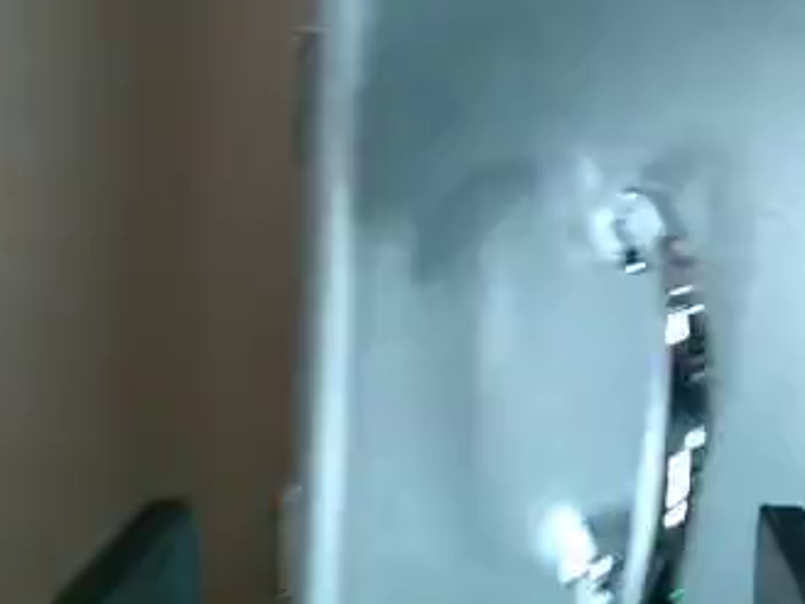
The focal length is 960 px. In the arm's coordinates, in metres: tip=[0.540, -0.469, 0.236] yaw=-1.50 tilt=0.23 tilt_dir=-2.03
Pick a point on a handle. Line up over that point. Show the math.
Handle: pixel (617, 558)
Where the gripper would land: (438, 344)
Error right in the image ~ 0.043 m
Error up in the image ~ -0.060 m
Image right, in the arm's axes = (cos(yaw), sin(yaw)) = (cos(-1.50), sin(-1.50)) = (0.071, -0.997)
Image up, in the arm's axes = (-sin(yaw), cos(yaw)) = (0.997, 0.071)
Move = error right * image right + error up * image up = 0.043 * (0.071, -0.997) + (-0.060) * (0.997, 0.071) = (-0.057, -0.047) m
Target = tip + move = (0.540, -0.469) + (-0.057, -0.047) = (0.483, -0.516) m
Length of the move = sqrt((-0.057)**2 + (-0.047)**2) = 0.074 m
Lined up before moving (within 0.02 m)? 0.074 >= 0.02, so no
